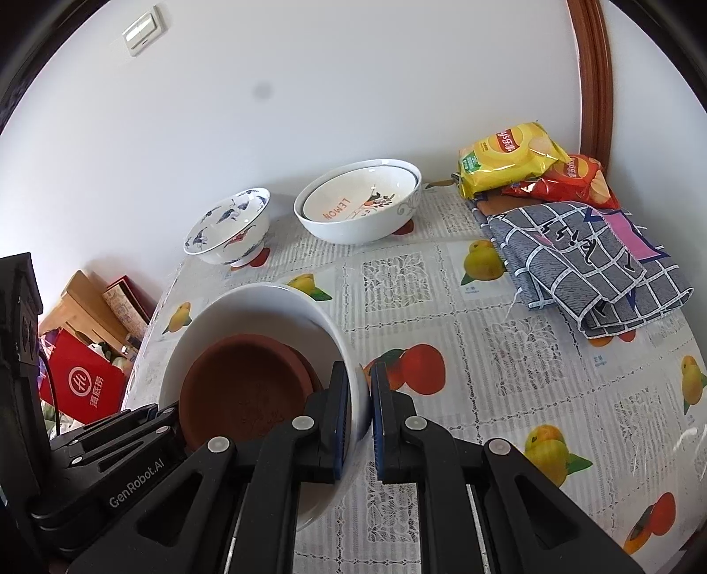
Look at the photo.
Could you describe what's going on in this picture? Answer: A black gripper reaches over a table spread with a fruit-patterned covering, close to a large white bowl that has reddish-brown dishware inside. More bowls stand near the white wall, and snack packets and a folded cloth lie toward the right. Some red and brown items are visible off the table's left side.
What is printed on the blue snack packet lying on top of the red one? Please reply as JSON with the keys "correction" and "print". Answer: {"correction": "The packet on top of the red one is yellow, not blue", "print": "a Lay's-style red and yellow logo"}
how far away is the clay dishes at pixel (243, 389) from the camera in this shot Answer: ~12.3 cm
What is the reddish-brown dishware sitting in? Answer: A large white bowl.
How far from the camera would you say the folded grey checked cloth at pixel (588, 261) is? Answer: ~23.5 cm
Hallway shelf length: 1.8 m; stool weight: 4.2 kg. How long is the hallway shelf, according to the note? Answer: The hallway shelf is 1.8 m long.
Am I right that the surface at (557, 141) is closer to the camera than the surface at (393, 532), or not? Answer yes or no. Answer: No
